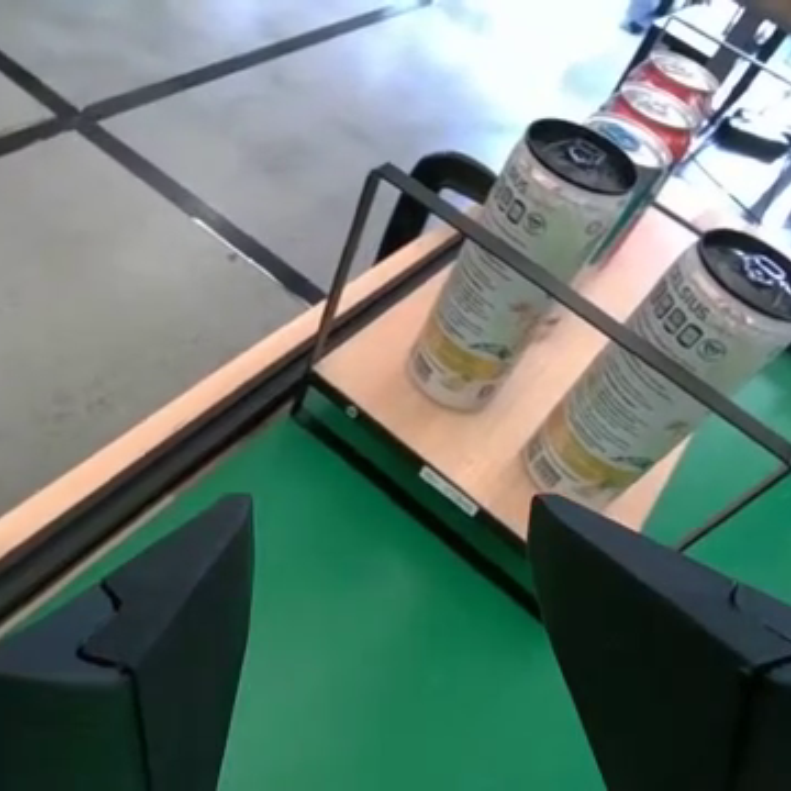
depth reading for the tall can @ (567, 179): 31 cm
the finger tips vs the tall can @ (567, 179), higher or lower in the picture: lower
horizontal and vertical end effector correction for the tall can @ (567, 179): right 9 cm and up 4 cm
